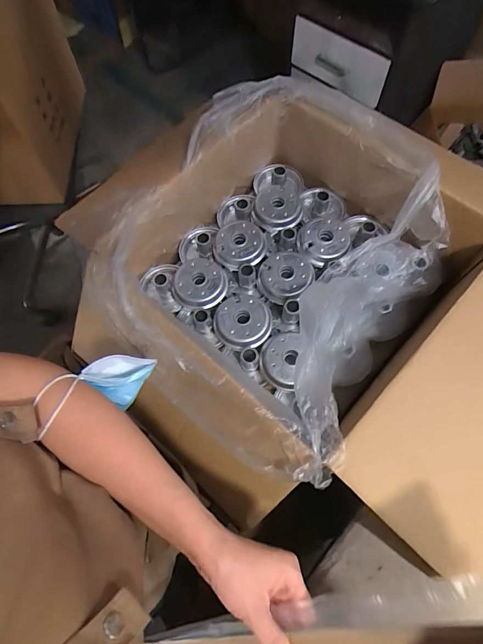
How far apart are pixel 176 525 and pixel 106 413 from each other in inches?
4.84

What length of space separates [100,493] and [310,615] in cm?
21.4

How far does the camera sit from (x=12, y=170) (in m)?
0.860

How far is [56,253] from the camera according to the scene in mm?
1419

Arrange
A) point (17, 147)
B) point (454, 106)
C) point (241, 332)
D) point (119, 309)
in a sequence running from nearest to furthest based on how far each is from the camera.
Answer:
point (119, 309), point (241, 332), point (17, 147), point (454, 106)

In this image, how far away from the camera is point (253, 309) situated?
0.582m

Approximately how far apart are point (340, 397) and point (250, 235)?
0.301 metres

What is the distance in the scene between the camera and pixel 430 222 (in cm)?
56.6

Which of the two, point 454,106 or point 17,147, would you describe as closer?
point 17,147

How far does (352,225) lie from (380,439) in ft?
1.305

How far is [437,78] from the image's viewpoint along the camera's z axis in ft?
3.842

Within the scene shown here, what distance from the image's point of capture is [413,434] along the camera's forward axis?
1.433 feet

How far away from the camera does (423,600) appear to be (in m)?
0.284

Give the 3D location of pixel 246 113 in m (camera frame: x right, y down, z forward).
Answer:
(0.008, -0.326, 0.583)

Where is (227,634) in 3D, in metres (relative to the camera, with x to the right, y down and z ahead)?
(-0.013, 0.285, 0.340)

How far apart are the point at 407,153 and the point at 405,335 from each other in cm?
26.9

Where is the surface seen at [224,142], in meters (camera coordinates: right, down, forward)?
(-0.027, -0.284, 0.588)

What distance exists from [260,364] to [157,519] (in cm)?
28.5

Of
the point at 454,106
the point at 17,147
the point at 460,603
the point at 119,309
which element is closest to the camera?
the point at 460,603

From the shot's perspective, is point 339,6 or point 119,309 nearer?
point 119,309

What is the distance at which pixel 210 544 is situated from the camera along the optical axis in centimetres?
32.1

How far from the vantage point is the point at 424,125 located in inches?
49.89

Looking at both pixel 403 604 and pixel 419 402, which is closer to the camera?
pixel 403 604
